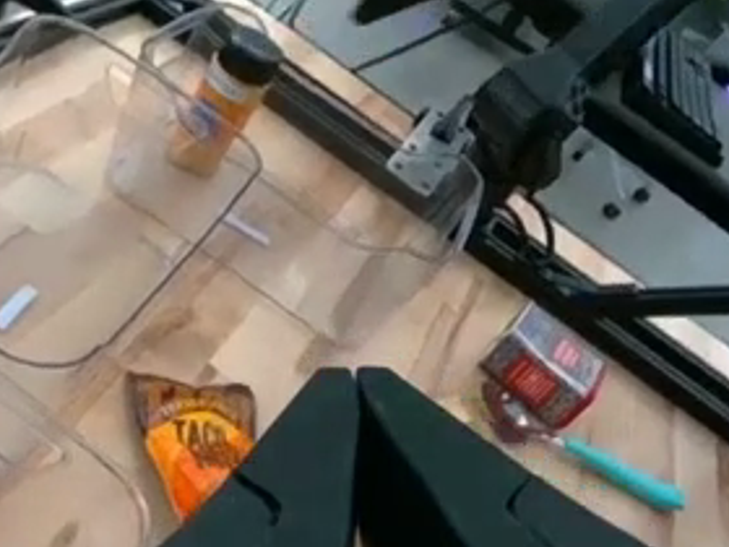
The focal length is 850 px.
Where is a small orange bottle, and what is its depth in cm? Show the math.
Position in the image: (248, 61)
Opposite edges: (186, 167), (263, 34)
Span in the image = sqrt((263 - 186)^2 + (167 - 34)^2) = 154 px
Real span ≈ 11.6 cm
Depth = focal length * real span / span in the image = 850 * 11.6 / 154 = 64.0 cm
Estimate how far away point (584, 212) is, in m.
3.088
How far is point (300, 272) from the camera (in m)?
0.641
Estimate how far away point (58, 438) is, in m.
0.440
